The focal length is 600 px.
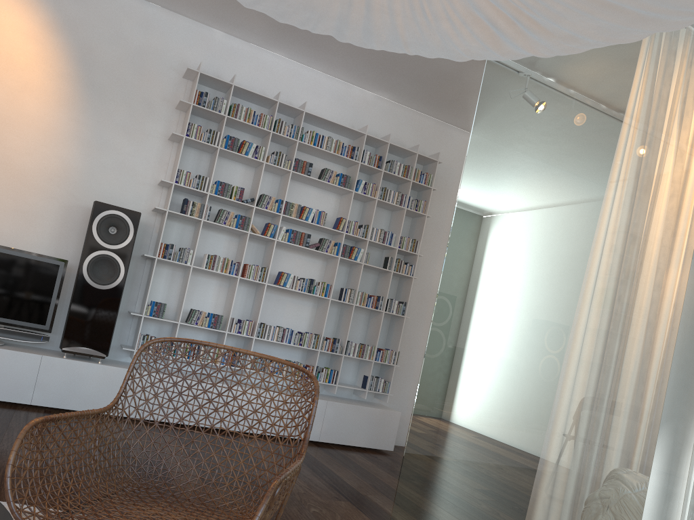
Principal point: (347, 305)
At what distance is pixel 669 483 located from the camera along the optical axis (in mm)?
1470

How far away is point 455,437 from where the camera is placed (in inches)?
89.2

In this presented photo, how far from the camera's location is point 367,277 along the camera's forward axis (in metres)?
4.91

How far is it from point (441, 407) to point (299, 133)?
2691 mm

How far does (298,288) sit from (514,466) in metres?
2.73

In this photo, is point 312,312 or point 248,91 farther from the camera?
point 312,312

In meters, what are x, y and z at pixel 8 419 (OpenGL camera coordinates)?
(-1.85, -0.63, -3.27)

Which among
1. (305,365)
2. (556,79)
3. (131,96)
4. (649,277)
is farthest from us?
(305,365)

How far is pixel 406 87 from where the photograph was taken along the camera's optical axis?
460cm

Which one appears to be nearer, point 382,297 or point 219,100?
point 219,100

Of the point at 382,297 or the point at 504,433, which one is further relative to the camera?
the point at 382,297

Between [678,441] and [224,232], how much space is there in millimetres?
3514

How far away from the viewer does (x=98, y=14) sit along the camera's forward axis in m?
4.00

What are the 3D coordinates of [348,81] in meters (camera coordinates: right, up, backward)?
(0.01, 1.76, -4.73)

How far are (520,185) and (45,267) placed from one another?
2.98 metres

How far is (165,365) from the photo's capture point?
6.97 ft

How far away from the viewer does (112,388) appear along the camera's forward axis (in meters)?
3.81

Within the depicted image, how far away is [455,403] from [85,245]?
8.56 feet

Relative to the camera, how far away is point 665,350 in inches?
61.3

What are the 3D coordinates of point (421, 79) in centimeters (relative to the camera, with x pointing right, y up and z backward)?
(55, 166, -441)

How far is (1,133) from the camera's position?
3803 millimetres

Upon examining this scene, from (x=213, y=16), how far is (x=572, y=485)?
3.82 meters

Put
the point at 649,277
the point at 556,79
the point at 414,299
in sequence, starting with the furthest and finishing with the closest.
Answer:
the point at 414,299
the point at 556,79
the point at 649,277
